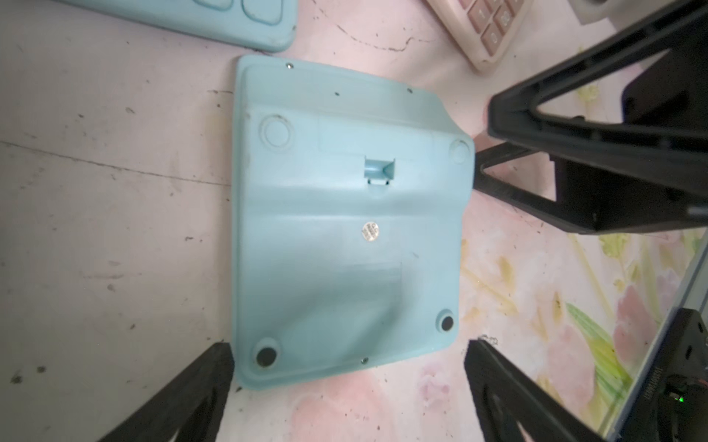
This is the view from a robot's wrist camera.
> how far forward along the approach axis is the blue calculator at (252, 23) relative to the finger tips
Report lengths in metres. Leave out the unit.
0.078
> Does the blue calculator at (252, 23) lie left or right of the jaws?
left
